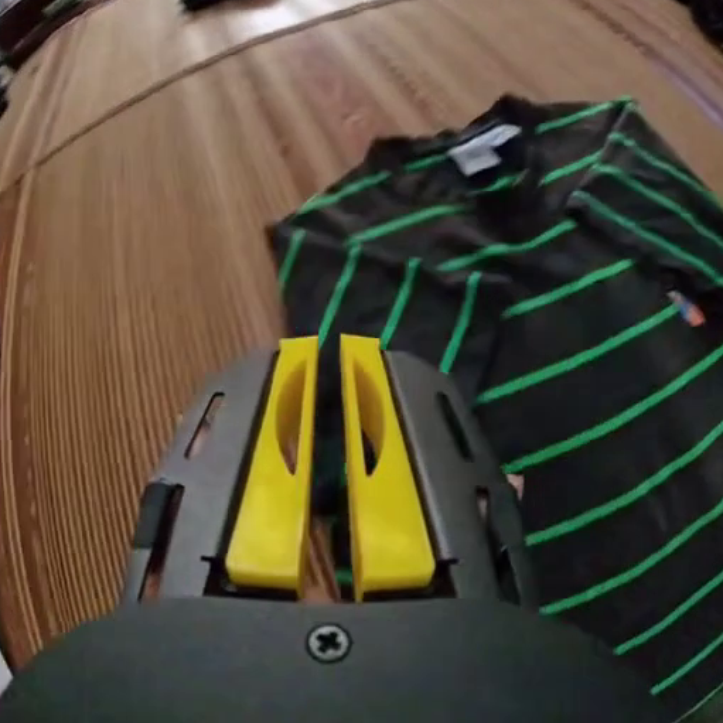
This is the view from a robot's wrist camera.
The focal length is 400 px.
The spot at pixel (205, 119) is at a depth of 629 millimeters.
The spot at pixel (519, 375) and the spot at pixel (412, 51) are 626 millimeters apart.
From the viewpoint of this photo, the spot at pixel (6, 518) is 444 millimeters away.
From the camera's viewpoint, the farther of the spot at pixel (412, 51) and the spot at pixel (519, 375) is the spot at pixel (412, 51).
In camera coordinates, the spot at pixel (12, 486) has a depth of 460 millimeters.
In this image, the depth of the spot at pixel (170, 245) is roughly 548 millimeters.
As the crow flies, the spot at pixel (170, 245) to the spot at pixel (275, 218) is 172 millimeters.
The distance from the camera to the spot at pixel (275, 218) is 533 millimeters.
